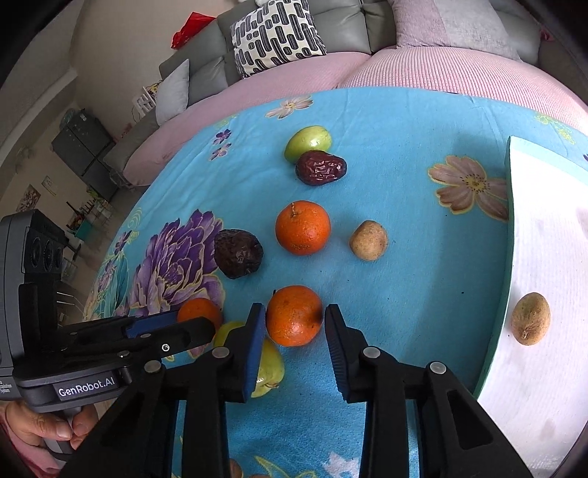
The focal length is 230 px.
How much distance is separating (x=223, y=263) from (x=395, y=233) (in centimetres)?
12.3

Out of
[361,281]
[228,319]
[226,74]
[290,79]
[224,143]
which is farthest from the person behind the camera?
[226,74]

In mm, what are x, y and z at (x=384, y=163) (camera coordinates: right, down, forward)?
(82, -80, 178)

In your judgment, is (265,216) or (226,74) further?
(226,74)

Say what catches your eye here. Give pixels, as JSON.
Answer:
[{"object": "small brown round fruit", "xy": [530, 318]}]

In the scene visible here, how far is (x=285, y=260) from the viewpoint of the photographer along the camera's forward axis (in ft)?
0.54

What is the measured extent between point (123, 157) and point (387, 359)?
1.86 meters

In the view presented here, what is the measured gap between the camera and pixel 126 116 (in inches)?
69.15

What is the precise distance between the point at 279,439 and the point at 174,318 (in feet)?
0.40

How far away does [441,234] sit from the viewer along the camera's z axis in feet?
0.41

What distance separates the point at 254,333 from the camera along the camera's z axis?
0.307ft

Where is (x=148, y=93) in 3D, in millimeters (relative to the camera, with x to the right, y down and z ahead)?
(-1313, -1456, 1344)

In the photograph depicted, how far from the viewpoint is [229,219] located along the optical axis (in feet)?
0.72

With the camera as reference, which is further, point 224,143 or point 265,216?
point 224,143

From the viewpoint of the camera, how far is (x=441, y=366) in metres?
0.06

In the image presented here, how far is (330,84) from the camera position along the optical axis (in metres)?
0.42

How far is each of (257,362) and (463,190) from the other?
181 mm

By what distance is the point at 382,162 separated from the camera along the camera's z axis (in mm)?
180
